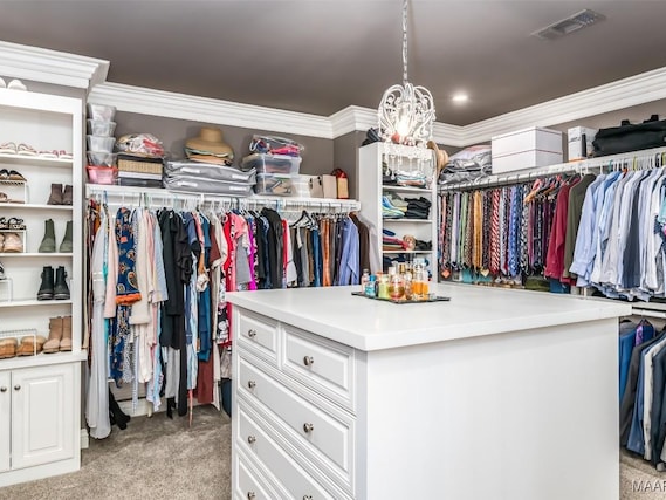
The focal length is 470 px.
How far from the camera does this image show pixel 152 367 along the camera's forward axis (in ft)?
10.3

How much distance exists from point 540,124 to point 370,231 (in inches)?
68.2

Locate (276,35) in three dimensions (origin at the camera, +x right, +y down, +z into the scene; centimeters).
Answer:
(-32, -122, 270)

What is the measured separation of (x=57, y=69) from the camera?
2935 millimetres

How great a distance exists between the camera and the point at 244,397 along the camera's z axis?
2.02 m

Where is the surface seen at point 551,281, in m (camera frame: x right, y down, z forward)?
(1.65, 0.24, 3.59)

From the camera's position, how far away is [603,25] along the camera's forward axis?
2562mm

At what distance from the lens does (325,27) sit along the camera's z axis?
2.60 metres

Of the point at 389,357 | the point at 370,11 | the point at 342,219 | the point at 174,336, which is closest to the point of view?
the point at 389,357

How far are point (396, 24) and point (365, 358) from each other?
201cm

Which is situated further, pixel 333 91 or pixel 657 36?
pixel 333 91

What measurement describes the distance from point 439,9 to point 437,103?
1.61 metres

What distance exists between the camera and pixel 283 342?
1674 millimetres

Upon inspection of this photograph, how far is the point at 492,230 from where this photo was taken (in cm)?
388

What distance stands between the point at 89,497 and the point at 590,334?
247 centimetres

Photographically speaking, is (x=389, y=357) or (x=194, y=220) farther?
(x=194, y=220)

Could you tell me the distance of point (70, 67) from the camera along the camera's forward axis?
9.64 feet

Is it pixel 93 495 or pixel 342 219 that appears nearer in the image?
pixel 93 495

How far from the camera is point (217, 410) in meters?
3.67

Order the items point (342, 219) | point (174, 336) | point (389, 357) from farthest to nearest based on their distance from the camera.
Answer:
point (342, 219), point (174, 336), point (389, 357)

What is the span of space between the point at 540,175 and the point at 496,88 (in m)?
0.75

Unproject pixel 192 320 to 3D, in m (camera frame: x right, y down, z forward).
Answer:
(-0.96, 0.48, 3.24)

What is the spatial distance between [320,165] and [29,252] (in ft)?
8.04
